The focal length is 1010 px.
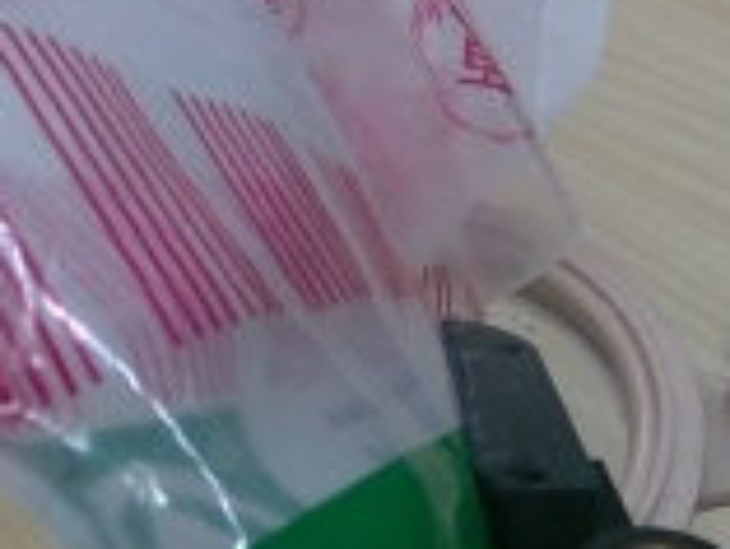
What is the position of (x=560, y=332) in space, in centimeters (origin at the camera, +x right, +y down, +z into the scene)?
(2.9, 0.9, 14.9)

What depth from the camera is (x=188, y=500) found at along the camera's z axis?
0.060 meters

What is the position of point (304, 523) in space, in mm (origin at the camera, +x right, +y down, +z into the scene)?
(-4, 16, 63)

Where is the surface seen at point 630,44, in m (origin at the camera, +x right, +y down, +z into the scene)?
(0.089, -0.077, 0.348)

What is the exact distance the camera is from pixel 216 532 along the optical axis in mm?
60

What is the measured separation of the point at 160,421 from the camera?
2.38 inches

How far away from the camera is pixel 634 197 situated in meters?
0.297

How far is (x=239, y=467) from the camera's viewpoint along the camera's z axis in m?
0.062

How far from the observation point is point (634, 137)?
1.033 ft

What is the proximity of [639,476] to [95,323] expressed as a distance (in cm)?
9.1

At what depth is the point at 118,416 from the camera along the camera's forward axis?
0.059 meters

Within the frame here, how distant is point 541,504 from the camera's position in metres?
0.082

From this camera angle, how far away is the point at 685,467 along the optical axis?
130 millimetres
